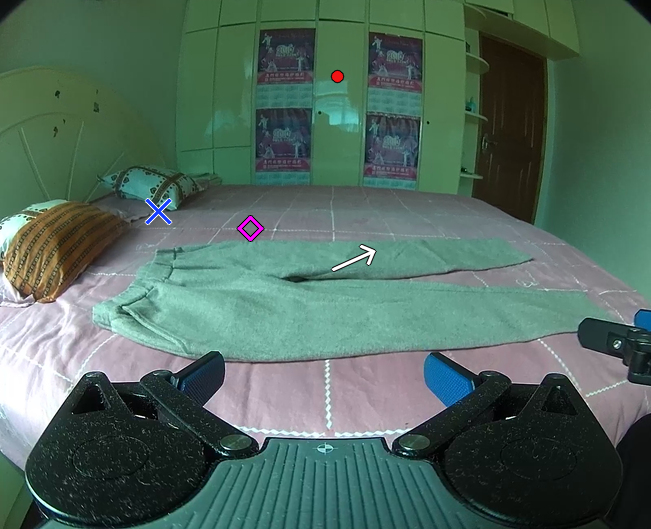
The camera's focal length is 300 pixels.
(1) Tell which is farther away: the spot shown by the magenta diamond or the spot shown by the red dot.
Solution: the spot shown by the red dot
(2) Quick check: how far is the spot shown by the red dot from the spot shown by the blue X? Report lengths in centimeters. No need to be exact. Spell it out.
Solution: one hundred fifty-eight centimetres
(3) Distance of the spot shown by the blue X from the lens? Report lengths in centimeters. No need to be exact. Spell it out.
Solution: ninety-five centimetres
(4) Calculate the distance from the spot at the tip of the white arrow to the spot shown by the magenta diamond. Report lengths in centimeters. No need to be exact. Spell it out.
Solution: thirty-four centimetres
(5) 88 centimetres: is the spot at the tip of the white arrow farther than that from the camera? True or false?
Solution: false
